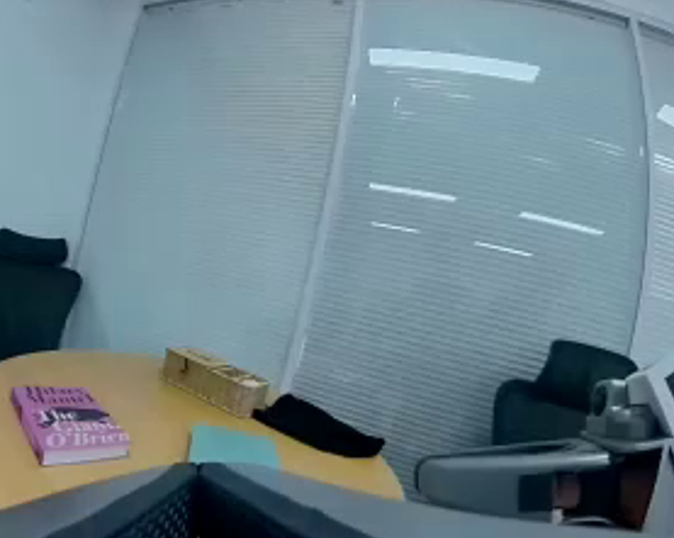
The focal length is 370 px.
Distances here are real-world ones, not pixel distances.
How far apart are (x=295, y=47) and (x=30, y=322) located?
5.042 feet

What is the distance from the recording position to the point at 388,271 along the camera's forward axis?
123.2cm

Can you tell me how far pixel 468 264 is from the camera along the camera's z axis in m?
1.215

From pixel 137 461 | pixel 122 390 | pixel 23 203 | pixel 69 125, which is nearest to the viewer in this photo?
pixel 137 461

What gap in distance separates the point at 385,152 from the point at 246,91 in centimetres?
58.0

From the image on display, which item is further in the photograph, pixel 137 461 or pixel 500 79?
pixel 500 79

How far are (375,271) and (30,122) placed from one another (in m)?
1.525

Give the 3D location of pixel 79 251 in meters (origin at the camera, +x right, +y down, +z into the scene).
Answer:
(-1.111, -0.089, 1.337)

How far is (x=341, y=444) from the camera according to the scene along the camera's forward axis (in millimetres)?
858

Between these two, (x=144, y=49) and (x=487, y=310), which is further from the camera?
(x=144, y=49)

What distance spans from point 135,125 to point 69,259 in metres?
0.683

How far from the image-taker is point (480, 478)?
0.165 metres

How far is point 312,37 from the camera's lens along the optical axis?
134.2cm

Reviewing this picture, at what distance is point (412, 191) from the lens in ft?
4.105

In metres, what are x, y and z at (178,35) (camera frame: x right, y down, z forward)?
(-0.629, -1.083, 1.408)

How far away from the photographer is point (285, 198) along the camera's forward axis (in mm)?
1284

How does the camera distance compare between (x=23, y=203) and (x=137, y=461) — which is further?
(x=23, y=203)

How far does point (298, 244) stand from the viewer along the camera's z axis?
4.140 ft

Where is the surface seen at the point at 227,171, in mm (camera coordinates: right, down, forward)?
(-389, -370, 1314)

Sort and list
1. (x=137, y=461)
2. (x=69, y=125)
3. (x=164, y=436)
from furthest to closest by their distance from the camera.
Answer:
(x=69, y=125)
(x=164, y=436)
(x=137, y=461)

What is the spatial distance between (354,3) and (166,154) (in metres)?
0.968

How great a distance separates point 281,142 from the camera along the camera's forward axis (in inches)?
51.48

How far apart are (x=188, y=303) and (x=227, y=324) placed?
0.577ft
